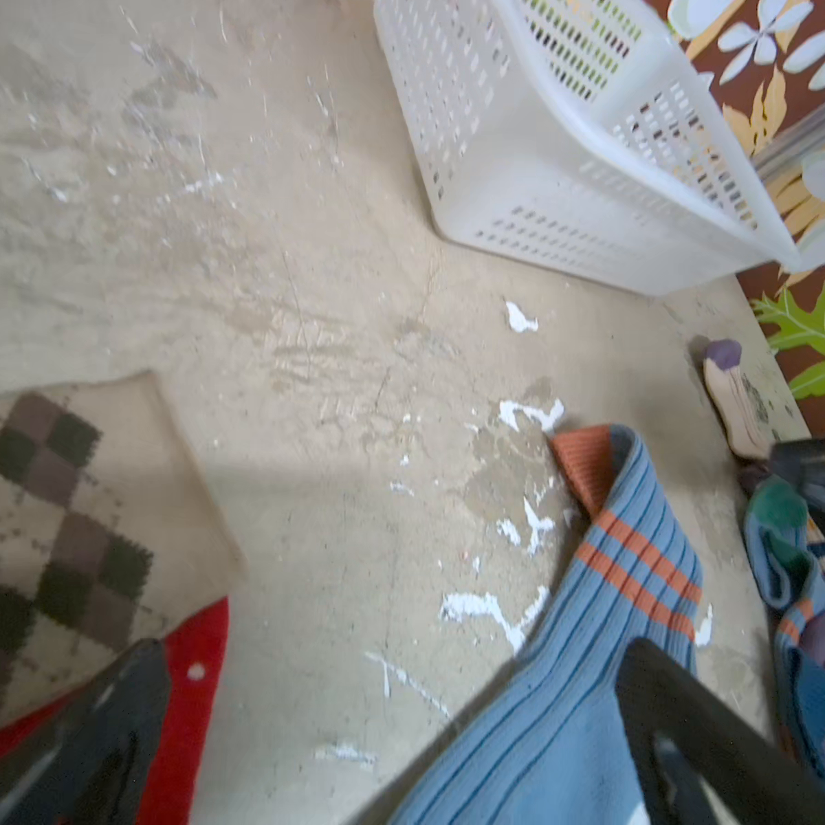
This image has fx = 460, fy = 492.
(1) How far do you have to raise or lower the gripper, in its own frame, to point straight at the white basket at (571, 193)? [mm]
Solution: It's 72 mm up.
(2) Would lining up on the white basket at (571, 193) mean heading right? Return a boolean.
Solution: true
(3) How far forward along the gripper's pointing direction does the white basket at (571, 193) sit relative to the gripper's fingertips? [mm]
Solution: I'd say 193 mm.
